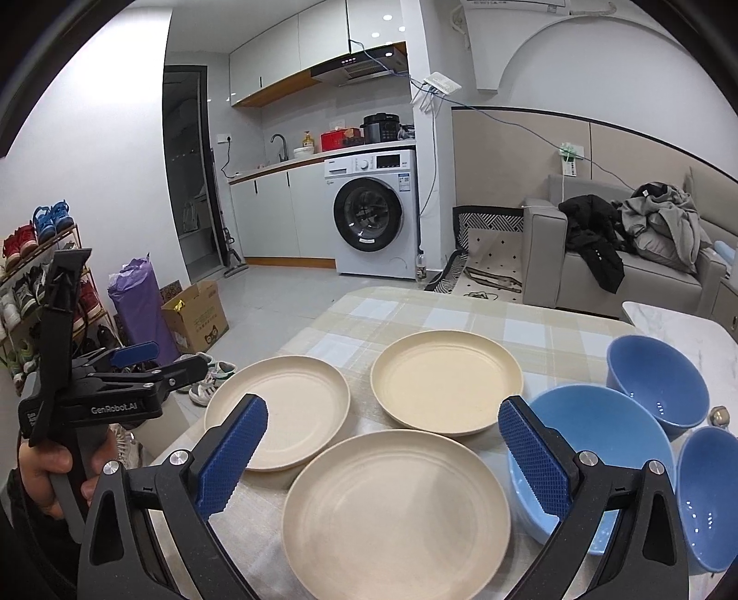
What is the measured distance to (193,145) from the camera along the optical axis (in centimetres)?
231.4

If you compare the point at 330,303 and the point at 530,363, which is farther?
the point at 330,303

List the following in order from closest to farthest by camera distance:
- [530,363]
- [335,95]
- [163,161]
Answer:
[530,363] → [163,161] → [335,95]

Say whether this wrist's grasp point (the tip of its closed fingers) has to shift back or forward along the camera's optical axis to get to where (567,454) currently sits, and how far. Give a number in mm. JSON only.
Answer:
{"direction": "back", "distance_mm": 65}

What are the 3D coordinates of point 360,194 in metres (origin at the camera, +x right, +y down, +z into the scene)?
(-0.153, -0.870, 1.863)

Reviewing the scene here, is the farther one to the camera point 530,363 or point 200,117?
point 200,117

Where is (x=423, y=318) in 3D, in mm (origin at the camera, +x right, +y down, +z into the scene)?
(81, 1, 556)

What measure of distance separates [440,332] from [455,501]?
0.283 m

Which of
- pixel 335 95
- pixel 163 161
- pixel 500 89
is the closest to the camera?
pixel 163 161

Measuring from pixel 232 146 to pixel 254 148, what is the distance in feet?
1.022

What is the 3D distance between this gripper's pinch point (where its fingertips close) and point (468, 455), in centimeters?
19.1

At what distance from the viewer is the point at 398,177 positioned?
164.2 centimetres

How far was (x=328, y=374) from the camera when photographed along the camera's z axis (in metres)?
0.411

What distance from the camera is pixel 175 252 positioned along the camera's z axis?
1480 mm

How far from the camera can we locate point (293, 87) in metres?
2.005

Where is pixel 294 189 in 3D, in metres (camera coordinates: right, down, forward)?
(-0.725, -1.053, 2.081)

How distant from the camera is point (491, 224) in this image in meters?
2.096

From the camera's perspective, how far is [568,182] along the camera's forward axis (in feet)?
5.057

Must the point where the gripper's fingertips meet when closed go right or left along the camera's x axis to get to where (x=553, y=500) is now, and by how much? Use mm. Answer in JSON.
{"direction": "right", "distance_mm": 50}

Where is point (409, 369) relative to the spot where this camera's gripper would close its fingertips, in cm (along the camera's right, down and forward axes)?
(4.1, 4.2, 29.9)

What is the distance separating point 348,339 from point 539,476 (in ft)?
1.509

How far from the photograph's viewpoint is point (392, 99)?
1.900 m

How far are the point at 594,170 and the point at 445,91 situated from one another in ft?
4.275

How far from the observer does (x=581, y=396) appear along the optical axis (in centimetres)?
22.9

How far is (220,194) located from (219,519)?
116.67 inches

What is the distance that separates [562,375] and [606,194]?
2003 millimetres
